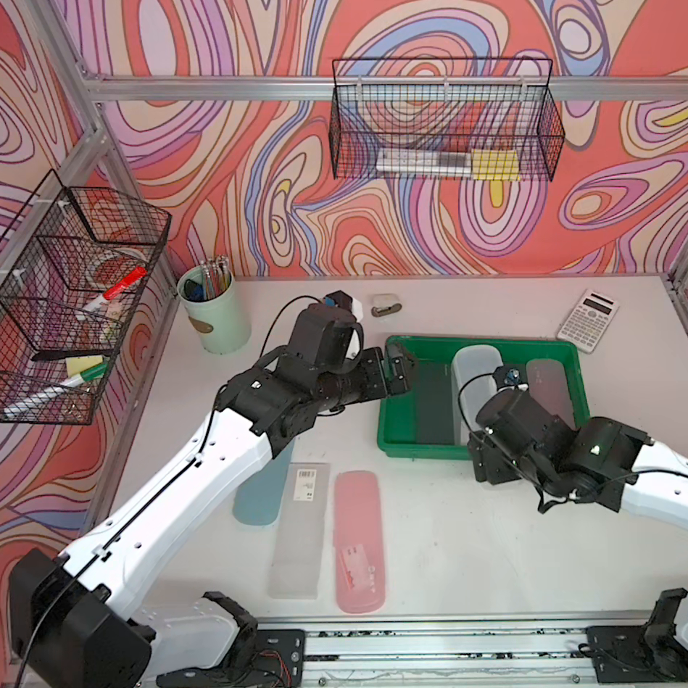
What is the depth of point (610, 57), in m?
0.907
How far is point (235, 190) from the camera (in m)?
1.095
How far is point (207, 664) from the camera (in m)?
0.613
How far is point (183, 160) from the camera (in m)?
1.037
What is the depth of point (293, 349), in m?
0.569
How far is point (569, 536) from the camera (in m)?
0.879
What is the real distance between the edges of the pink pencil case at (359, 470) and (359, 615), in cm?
22.3
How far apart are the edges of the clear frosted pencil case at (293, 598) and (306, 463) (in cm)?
20.6
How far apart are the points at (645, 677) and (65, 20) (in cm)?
129.6
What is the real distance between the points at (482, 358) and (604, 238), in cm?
55.4
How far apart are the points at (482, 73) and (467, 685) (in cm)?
96.1
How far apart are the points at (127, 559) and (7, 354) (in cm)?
45.4
